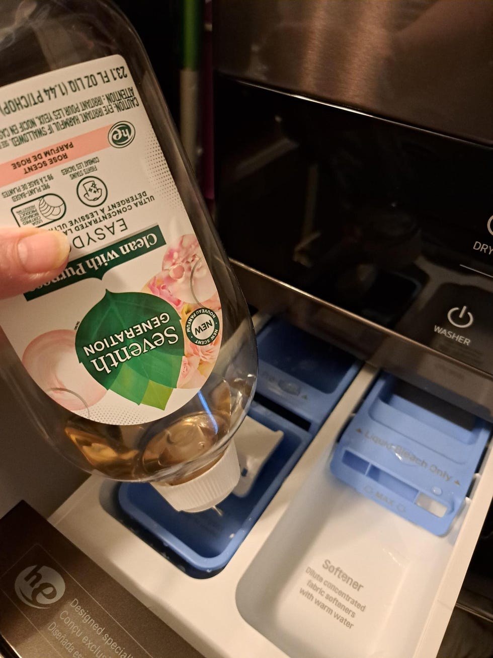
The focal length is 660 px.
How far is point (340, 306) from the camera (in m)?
0.39
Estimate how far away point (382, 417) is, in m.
0.41
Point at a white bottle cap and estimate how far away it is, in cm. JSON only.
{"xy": [203, 485], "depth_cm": 32.8}
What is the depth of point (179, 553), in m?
0.36
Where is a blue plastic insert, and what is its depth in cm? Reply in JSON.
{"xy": [274, 407], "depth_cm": 43.0}
